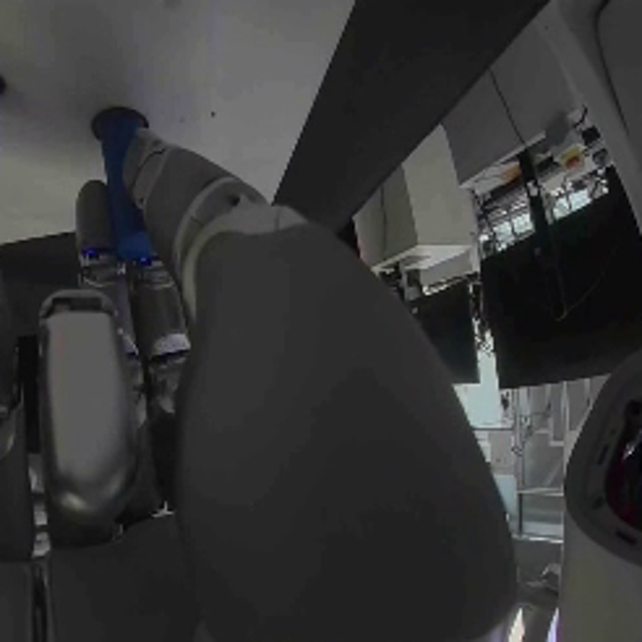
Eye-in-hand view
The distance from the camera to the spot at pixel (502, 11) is 0.119 metres.
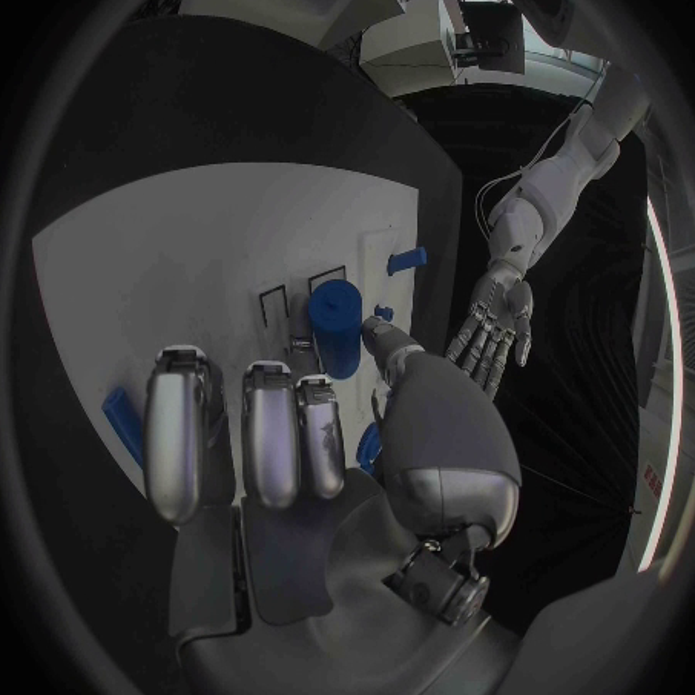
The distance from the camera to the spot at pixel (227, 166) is 0.093 metres.
